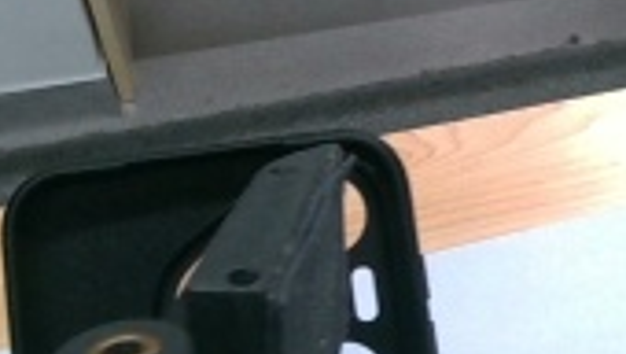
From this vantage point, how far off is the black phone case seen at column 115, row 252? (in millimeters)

167 millimeters

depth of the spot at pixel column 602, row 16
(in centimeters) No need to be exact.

157 centimeters

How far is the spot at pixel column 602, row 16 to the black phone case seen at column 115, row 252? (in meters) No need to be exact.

1.58 meters

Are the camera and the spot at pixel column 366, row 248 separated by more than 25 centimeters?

No

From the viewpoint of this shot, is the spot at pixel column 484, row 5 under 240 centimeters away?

Yes

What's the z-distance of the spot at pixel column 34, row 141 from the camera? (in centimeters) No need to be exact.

141 centimeters

